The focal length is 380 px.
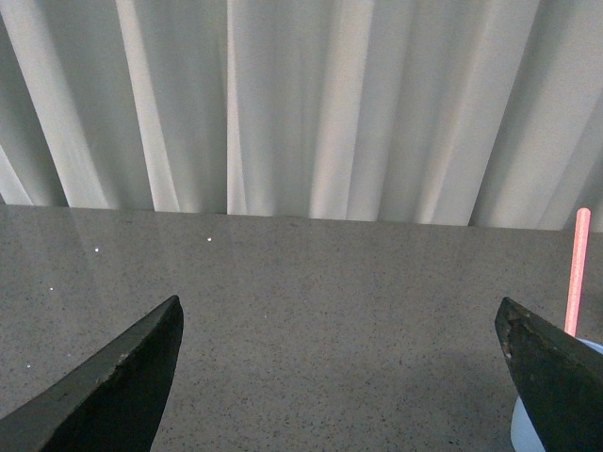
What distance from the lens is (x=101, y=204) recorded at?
0.683 metres

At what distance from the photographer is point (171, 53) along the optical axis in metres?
0.538

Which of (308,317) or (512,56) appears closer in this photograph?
(308,317)

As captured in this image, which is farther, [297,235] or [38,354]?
[297,235]

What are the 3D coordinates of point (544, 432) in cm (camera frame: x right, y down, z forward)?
(5.4, 4.5, 8.3)

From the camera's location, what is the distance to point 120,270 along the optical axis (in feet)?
1.765

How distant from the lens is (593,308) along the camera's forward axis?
1.614 ft

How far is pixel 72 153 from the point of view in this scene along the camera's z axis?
0.624 metres

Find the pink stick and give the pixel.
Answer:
(576, 271)

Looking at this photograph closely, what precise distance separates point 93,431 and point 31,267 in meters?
0.595

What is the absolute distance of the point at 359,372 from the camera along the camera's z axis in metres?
0.398

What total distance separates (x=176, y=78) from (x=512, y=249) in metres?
0.594

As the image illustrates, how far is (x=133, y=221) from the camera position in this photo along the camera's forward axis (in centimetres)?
65.9

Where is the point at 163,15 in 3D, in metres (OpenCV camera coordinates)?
(-0.188, -0.295, 0.509)

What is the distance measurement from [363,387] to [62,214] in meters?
0.609

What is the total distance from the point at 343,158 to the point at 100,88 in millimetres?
401

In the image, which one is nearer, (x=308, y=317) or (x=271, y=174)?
(x=308, y=317)

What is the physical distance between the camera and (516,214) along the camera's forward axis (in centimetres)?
65.5
